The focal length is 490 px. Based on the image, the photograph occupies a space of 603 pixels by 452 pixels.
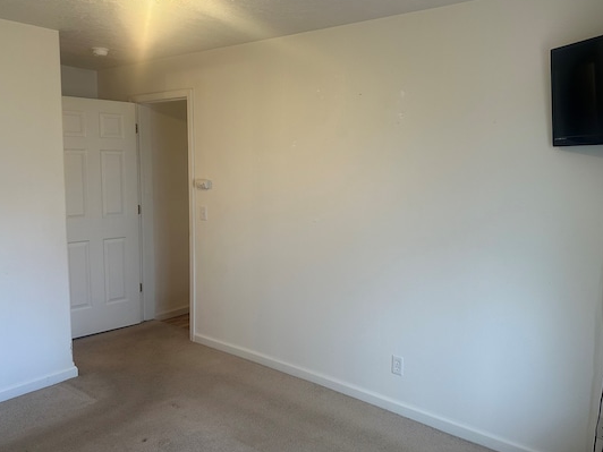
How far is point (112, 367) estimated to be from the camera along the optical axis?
3547 millimetres

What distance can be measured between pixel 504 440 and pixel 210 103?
9.64 ft

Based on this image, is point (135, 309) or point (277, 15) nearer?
point (277, 15)

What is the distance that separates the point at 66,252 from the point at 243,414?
1.62 meters

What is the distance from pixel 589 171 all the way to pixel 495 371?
110cm

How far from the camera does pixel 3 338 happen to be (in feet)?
10.1

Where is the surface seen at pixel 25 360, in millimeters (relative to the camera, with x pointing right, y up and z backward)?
(-1757, -859, -3174)

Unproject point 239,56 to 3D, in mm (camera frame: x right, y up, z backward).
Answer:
(-439, 1213, -3472)

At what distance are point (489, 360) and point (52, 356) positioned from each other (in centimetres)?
275

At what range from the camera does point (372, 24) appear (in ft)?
9.15

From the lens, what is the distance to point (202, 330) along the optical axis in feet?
13.2

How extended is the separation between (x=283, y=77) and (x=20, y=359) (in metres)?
2.48

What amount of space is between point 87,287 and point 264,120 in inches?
83.6

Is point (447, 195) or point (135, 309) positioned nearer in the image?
point (447, 195)

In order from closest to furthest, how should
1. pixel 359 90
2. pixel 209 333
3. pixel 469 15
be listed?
pixel 469 15 → pixel 359 90 → pixel 209 333

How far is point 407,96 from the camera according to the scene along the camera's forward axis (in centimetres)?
269

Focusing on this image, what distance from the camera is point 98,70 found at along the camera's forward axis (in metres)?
4.55

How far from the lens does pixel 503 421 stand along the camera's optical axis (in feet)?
8.21

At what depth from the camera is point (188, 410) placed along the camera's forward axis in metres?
2.92

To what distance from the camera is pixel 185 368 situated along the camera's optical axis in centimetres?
353

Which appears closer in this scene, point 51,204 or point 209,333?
point 51,204

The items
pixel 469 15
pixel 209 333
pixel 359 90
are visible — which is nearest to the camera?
pixel 469 15

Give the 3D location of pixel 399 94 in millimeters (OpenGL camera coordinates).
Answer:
(554, 742, -2723)
